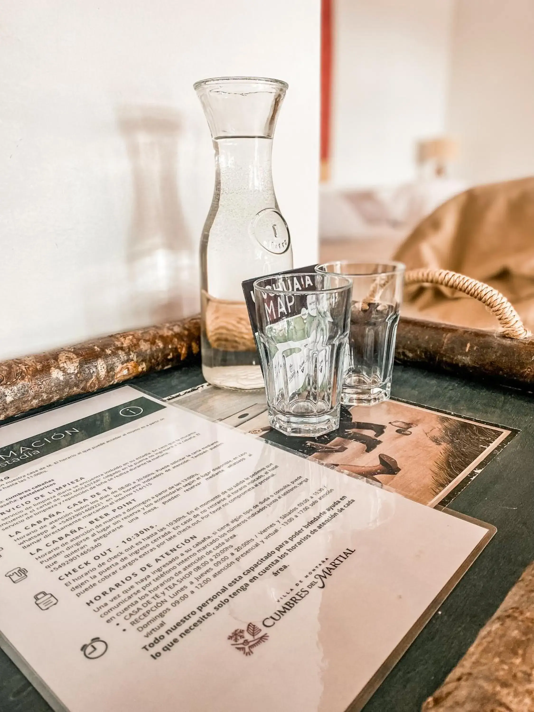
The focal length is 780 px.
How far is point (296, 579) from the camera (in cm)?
43.6
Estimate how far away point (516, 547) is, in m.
0.458
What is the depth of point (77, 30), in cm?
66.1
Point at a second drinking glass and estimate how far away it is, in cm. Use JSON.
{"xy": [302, 348], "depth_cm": 59.4}
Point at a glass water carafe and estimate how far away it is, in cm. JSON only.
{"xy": [239, 222], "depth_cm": 65.8}
